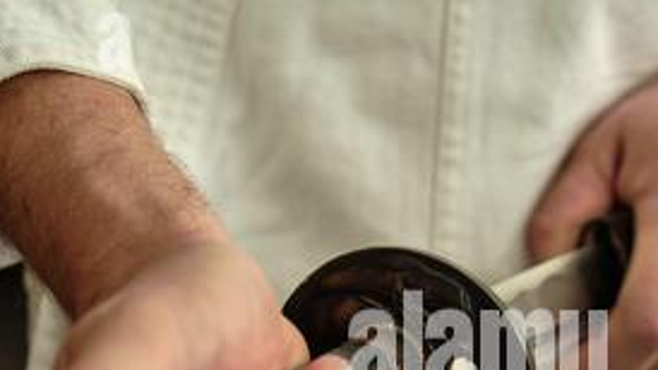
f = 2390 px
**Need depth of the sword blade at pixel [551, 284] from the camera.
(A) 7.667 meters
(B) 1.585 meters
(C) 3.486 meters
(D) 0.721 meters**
(D)

